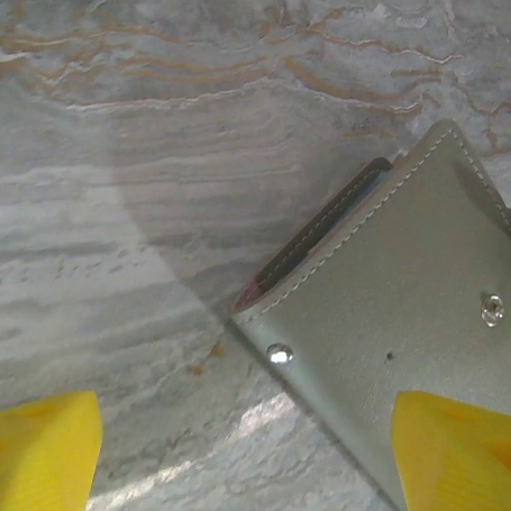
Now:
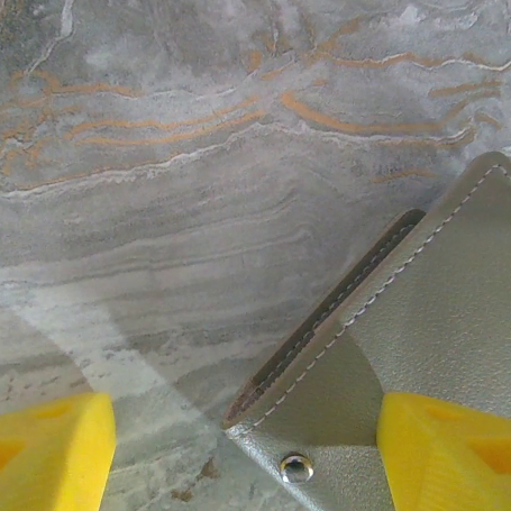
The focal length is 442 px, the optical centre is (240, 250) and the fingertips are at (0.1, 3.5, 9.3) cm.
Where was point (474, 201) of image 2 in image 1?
[434, 157]
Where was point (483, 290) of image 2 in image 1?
[435, 228]
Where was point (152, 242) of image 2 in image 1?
[181, 160]
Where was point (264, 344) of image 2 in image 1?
[264, 251]
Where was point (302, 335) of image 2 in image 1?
[293, 246]
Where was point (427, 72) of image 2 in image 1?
[390, 56]
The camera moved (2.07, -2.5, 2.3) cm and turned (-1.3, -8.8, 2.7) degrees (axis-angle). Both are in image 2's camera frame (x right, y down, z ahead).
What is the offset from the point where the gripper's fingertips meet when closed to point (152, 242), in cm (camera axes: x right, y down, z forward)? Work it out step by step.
Match in image 1: (181, 160)
Lens distortion: small
Without the rotation = (181, 160) rotated by (1.3, 8.8, -2.7) degrees = (245, 152)
Disparity in x = 245 - 152 = 93 px
Pixels from centre = 245 - 240 = 5 px
Depth = (focal length * move right - pixels from centre * move ahead) / disparity = (442 * 2.07 - 5 * 2.3) / 93 = (914.94 - 11.5) / 93 = 903.44 / 93 = 9.7 cm
Right of the camera = (x - centre x) * depth / focal length = (152 - 240) * 9.7 / 442 = -1.9 cm
Down from the camera = (y - centre y) * depth / focal length = (242 - 250) * 9.7 / 442 = -0.2 cm
Offset = (right, down, depth) - fingertips = (-1.9, -0.2, 9.7) - (0.1, 3.5, 9.3) = (-2.0, -3.7, 0.4) cm
Would the fingertips close on that exact spot? no
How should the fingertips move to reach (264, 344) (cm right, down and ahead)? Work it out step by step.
Match in image 1: (264, 251)
Lens distortion: small
Without the rotation = (264, 251) rotated by (1.3, 8.8, -2.7) degrees = (333, 238)
Disparity in y = 238 - 344 = -106 px
Pixels from centre = 238 - 250 = -12 px
Depth = (focal length * move down - pixels from centre * move ahead) / disparity = (442 * (-2.5) - (-12) * 2.3) / (-106) = (-1105 - (-27.6)) / (-106) = -1077.4 / (-106) = 10.2 cm
Right of the camera = (x - centre x) * depth / focal length = (264 - 240) * 10.2 / 442 = 0.6 cm
Down from the camera = (y - centre y) * depth / focal length = (344 - 250) * 10.2 / 442 = 2.2 cm
Offset = (right, down, depth) - fingertips = (0.6, 2.2, 10.2) - (0.1, 3.5, 9.3) = (0.5, -1.3, 0.9) cm
Would the fingertips close on that exact spot? maybe
